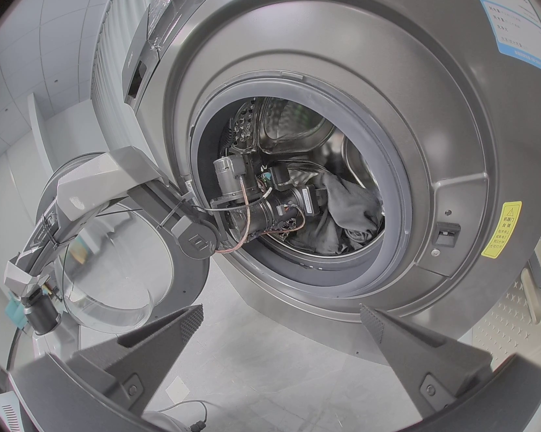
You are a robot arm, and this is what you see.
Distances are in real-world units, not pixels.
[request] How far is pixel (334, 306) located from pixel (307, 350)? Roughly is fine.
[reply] 303 millimeters.
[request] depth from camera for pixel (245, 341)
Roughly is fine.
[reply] 505 millimeters.
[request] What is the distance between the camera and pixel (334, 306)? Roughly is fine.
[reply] 260 millimeters.
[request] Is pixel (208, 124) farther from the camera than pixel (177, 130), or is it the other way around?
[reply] Pixel (177, 130).
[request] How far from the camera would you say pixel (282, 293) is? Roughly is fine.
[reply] 346 millimeters.
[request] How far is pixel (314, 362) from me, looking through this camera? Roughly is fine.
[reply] 384 millimeters.
